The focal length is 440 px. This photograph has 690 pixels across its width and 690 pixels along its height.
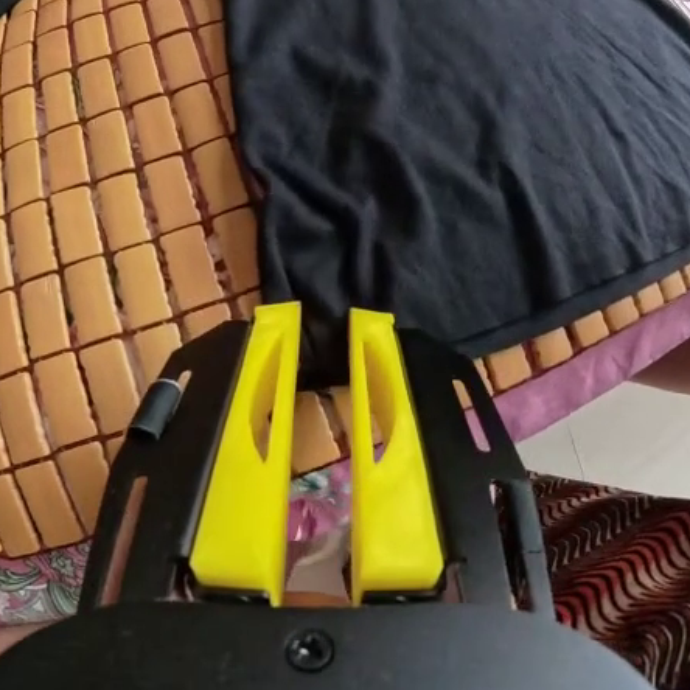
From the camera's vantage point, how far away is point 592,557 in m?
0.404

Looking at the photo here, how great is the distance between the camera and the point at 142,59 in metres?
0.229

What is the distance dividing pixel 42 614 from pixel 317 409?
0.239m

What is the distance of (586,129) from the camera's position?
255 mm

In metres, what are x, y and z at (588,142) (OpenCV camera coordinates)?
(0.169, -0.135, 0.253)

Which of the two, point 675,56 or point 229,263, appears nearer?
point 229,263

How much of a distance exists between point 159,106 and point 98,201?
0.231 ft

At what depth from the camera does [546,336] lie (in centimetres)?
23.6

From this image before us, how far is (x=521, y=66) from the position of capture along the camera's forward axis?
0.832ft

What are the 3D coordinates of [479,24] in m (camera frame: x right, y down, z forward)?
(0.100, -0.228, 0.254)

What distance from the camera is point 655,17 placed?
289 mm

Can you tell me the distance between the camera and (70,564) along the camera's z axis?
0.204 metres

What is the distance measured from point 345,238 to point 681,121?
1.056 feet

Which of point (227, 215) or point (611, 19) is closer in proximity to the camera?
point (227, 215)

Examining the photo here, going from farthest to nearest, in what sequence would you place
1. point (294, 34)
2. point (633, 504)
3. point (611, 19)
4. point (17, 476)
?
point (633, 504), point (611, 19), point (294, 34), point (17, 476)

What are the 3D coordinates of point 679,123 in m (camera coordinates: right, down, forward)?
(0.288, -0.180, 0.276)

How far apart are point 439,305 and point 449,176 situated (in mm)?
76

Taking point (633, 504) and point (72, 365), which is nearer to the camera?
point (72, 365)

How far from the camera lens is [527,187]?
0.240m

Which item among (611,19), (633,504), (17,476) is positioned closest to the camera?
(17,476)

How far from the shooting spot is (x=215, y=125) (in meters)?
0.230

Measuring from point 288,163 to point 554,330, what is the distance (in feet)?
0.577

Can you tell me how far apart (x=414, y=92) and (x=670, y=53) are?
0.296 meters
